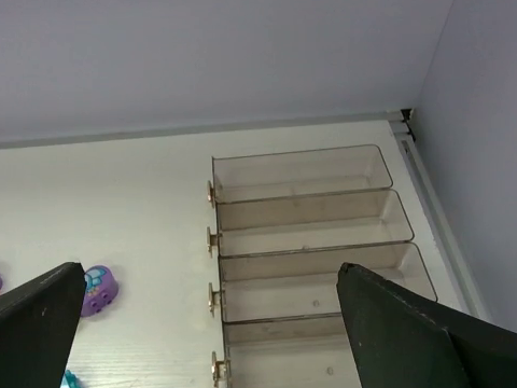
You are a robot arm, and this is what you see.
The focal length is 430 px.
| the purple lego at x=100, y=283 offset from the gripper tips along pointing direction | 188 millimeters |
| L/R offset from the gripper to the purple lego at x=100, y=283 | 131 millimeters to the left |
